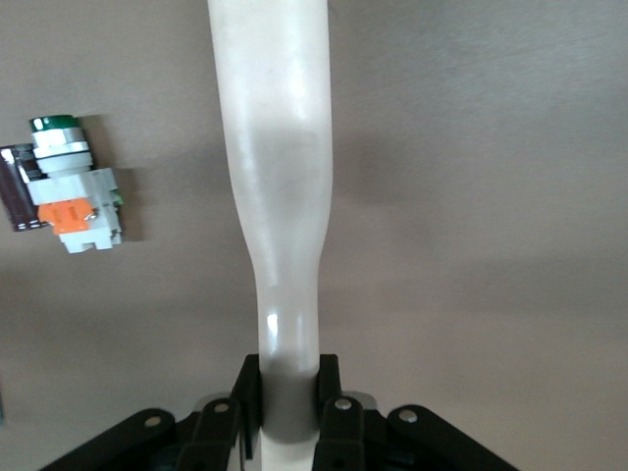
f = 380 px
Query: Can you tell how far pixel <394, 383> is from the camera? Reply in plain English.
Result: Pixel <394, 383> appears at a camera distance of 10.3 inches.
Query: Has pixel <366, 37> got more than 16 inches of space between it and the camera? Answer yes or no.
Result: No
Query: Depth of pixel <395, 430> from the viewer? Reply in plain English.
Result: From where the picture was taken, pixel <395, 430> is about 4.1 inches away.
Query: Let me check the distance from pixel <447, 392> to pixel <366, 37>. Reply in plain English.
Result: The actual distance between pixel <447, 392> and pixel <366, 37> is close to 9.0 inches.
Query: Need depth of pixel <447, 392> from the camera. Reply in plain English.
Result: The estimated depth of pixel <447, 392> from the camera is 10.2 inches.
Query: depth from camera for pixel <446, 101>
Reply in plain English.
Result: In camera coordinates, pixel <446, 101> has a depth of 8.1 inches.
